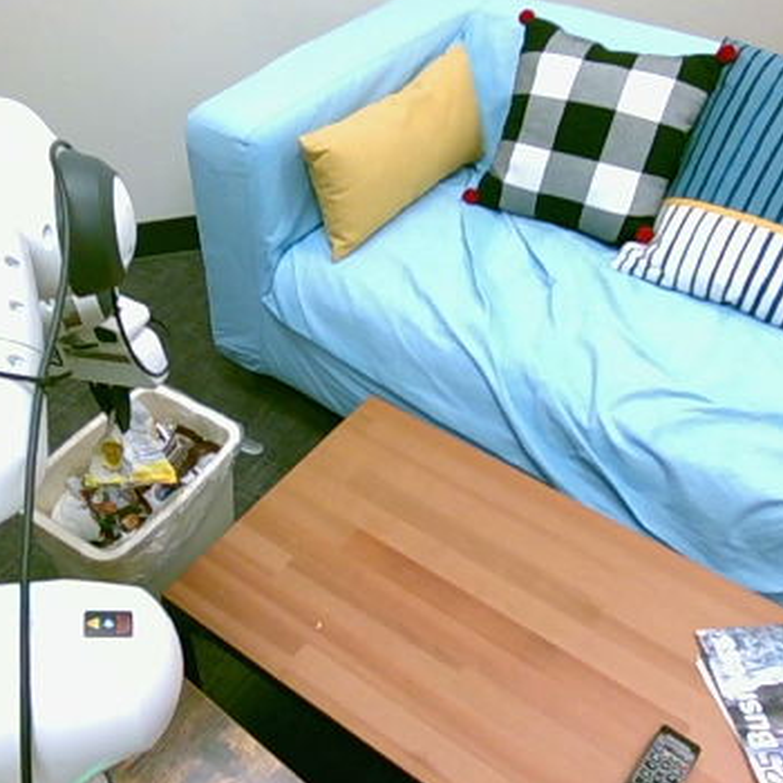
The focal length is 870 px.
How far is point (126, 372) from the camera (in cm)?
115.4
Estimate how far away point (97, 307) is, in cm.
99.8
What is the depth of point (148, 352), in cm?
112.4
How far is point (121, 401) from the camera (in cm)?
121.9
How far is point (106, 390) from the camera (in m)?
1.21
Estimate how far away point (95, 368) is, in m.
1.18
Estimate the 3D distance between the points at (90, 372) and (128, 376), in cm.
6.5
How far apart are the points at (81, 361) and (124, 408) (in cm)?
9.3
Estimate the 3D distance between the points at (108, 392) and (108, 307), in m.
0.23
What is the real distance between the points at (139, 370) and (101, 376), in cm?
7.4
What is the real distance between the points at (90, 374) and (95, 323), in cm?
18.5
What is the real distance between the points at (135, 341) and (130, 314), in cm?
3.5
